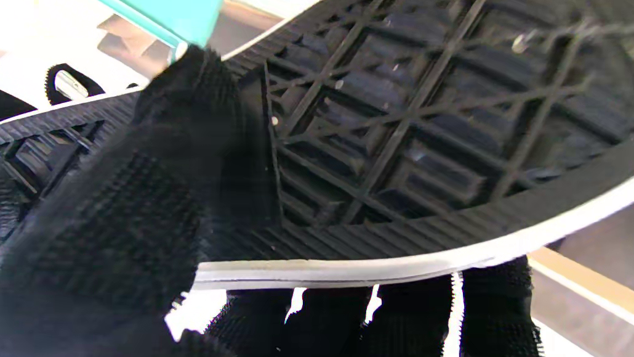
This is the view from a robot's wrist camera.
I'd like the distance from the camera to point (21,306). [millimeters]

43 mm

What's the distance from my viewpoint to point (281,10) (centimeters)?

61.7 cm

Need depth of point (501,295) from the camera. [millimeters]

105 mm

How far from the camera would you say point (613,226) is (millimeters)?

391 mm

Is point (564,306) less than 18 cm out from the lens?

No

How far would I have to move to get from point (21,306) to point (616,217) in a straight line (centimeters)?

51.4 cm

